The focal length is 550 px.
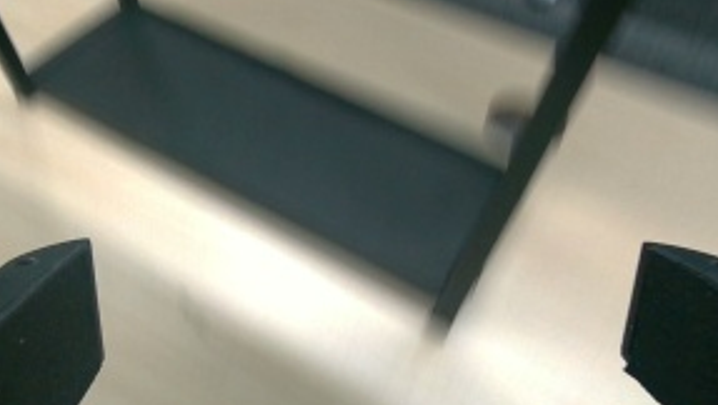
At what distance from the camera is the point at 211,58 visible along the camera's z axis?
1.514ft

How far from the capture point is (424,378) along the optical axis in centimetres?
31.0

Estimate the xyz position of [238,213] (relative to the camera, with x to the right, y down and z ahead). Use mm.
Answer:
(-82, 8, 364)

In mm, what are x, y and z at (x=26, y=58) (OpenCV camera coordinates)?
(-282, -122, 439)

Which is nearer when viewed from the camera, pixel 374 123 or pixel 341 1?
pixel 374 123

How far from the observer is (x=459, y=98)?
0.47 m

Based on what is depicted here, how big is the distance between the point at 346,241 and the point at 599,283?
16.3cm

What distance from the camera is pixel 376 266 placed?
35.0cm

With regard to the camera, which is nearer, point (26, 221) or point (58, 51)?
point (26, 221)

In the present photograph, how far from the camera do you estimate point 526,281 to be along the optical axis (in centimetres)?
35.7

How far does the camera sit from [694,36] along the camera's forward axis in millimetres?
1621

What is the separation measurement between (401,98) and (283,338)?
0.23 meters

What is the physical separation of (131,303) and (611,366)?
0.941 feet

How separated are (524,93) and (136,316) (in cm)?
35.8

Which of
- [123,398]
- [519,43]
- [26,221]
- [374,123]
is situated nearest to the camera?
[123,398]

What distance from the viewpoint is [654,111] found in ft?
1.58

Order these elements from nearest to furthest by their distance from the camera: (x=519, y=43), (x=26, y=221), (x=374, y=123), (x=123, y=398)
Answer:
(x=123, y=398)
(x=26, y=221)
(x=374, y=123)
(x=519, y=43)

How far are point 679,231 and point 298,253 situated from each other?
10.51 inches

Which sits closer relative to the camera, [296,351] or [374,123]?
[296,351]

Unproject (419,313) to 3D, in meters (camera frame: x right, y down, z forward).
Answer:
(0.036, 0.068, 0.335)

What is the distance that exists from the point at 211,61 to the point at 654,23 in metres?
1.57

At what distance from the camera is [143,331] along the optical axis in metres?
0.31

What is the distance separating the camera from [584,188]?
16.35 inches
